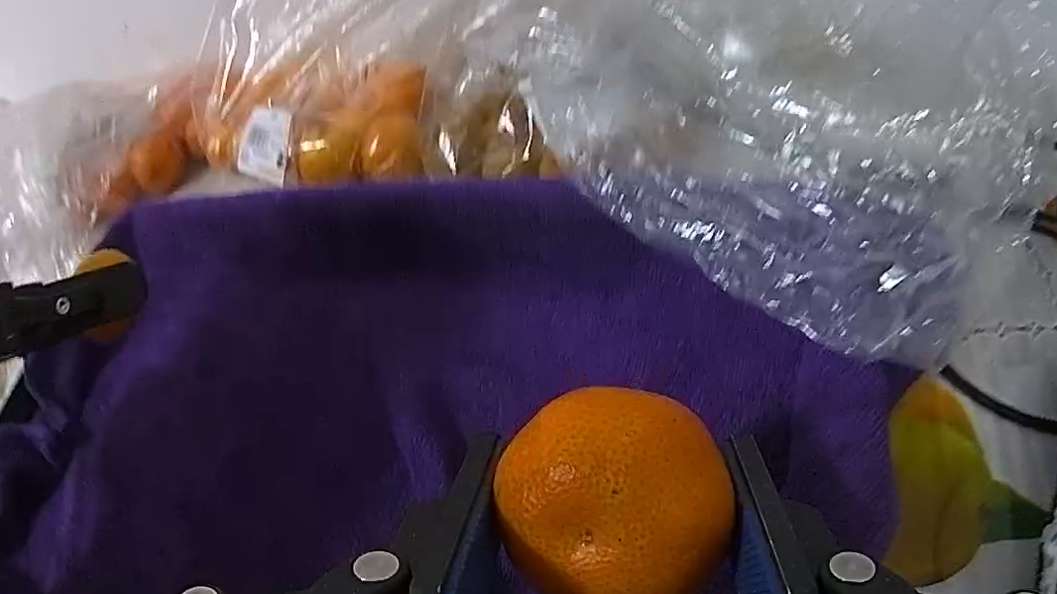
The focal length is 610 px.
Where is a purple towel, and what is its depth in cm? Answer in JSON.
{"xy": [306, 370], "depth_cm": 19.8}
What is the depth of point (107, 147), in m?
0.281
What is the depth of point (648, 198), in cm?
17.7
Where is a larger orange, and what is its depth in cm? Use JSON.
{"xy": [610, 490], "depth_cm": 9.2}
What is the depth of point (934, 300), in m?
0.132
